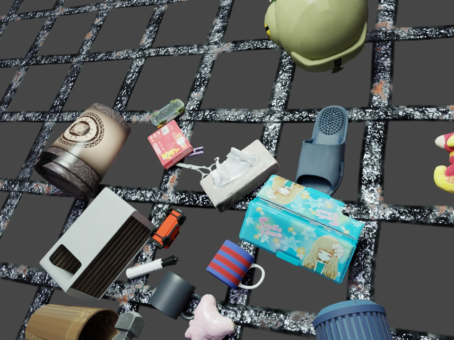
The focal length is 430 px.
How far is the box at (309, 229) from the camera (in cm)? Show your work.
Opposite edges: (248, 203), (355, 248)
Physical size ≈ 23.5 cm
Apparent size = √((355 − 248)² + (248 − 203)²) = 116 px
Distance from the camera = focal length × physical size ÷ apparent size = 430 × 23.5 ÷ 116 = 87.1 cm
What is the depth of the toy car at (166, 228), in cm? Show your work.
Opposite edges: (180, 210), (158, 247)
Physical size ≈ 10.2 cm
Apparent size = √((180 − 158)² + (247 − 210)²) = 43 px
Distance from the camera = focal length × physical size ÷ apparent size = 430 × 10.2 ÷ 43 = 102.0 cm
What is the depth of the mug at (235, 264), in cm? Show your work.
Opposite edges: (216, 253), (260, 285)
Physical size ≈ 11.4 cm
Apparent size = √((260 − 216)² + (285 − 253)²) = 54 px
Distance from the camera = focal length × physical size ÷ apparent size = 430 × 11.4 ÷ 54 = 90.8 cm
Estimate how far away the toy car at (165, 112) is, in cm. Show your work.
Opposite edges: (152, 124), (183, 102)
Physical size ≈ 10.7 cm
Apparent size = √((183 − 152)² + (124 − 102)²) = 38 px
Distance from the camera = focal length × physical size ÷ apparent size = 430 × 10.7 ÷ 38 = 121.1 cm
